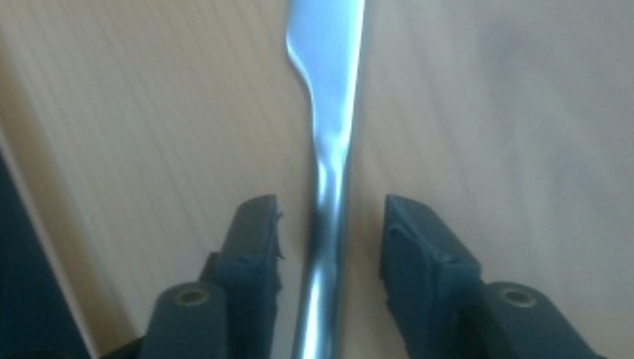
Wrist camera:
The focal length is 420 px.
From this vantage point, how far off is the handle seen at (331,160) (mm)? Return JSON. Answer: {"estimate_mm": 126}
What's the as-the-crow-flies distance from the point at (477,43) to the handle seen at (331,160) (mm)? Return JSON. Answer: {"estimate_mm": 54}
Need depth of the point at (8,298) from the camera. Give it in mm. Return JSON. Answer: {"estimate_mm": 146}
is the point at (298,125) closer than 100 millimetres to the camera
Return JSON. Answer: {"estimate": false}
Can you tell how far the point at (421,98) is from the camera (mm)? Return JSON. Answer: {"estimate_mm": 126}
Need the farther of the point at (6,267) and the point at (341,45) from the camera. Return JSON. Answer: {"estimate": "point at (6,267)"}
